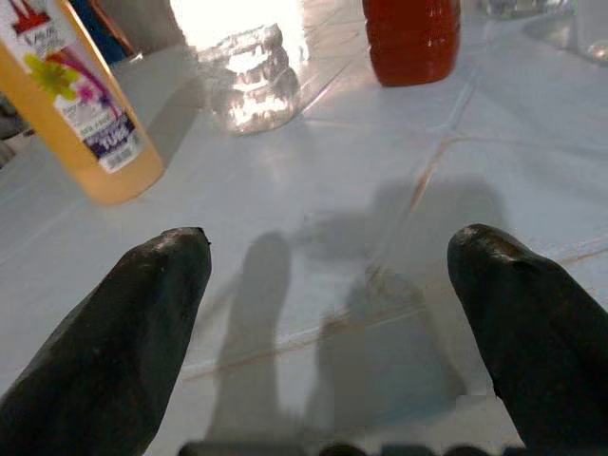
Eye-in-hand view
(1) What is the direct line distance between the squeeze bottle at 81,104 and pixel 529,299 in cm? Number only.
Solution: 22.3
(2) So how far away from us is the squeeze bottle at 81,104 in this picture in cm? Number only.
Solution: 20.4
(3) i need the depth for pixel 522,252
Give it in cm. Number only.
Solution: 7.8
(4) Find the distance between pixel 529,341 and the camera. Give it in cm. Number only.
Solution: 6.8
